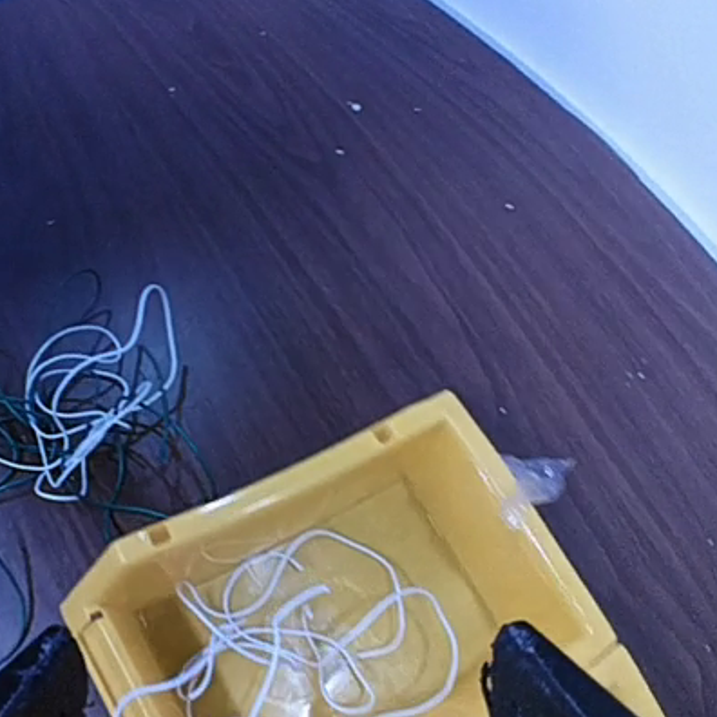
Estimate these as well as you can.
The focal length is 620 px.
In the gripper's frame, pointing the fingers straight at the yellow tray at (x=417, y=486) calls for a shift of 6 centimeters to the right and 9 centimeters down.
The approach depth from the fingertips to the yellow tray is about 17 centimeters.
